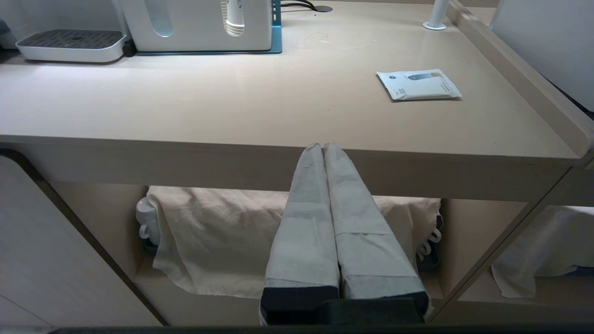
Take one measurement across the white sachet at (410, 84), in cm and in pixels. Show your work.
Actual size ~ 12.0 cm
Edges: (385, 86), (453, 83)
Size in the image = sqrt((453 - 385)**2 + (86 - 83)**2) = 68 px
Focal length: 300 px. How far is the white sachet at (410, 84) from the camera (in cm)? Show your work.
Distance = focal length * actual size / size in the image = 300 * 12.0 / 68 = 52.9 cm
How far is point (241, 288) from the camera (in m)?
0.780
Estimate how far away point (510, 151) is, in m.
0.414
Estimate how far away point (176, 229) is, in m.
0.755
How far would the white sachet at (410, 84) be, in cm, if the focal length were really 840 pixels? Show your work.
Distance = focal length * actual size / size in the image = 840 * 12.0 / 68 = 148.2 cm
